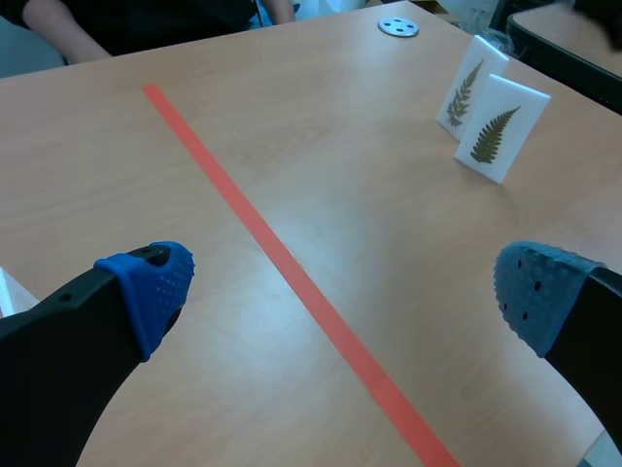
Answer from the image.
Need depth of the spot at <501, 197> from the camera.
A. 41.6 centimetres
B. 23.1 centimetres
C. 74.9 centimetres
A
Identify the one closer to the camera: the spot at <185, 282> or the spot at <543, 195>.
A. the spot at <185, 282>
B. the spot at <543, 195>
A
Is it the case that the spot at <285, 373> lies farther from the camera than the spot at <78, 196>?
A. Yes
B. No
B
Looking at this photo, what's the depth of the spot at <239, 325>?
A. 51.5 centimetres
B. 30.4 centimetres
B
Now find how far the spot at <23, 365> is from the spot at <501, 197>.
A. 44.0 centimetres
B. 295.9 centimetres
C. 83.1 centimetres
D. 156.8 centimetres
A
